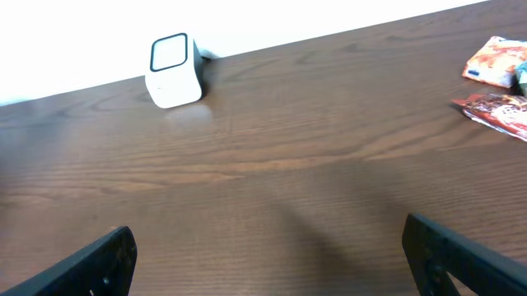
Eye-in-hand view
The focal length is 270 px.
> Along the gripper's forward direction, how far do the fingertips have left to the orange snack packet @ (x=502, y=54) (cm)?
27.3
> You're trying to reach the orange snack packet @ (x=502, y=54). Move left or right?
right
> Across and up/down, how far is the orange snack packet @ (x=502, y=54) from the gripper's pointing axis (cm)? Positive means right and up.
[29.4, 3.9]
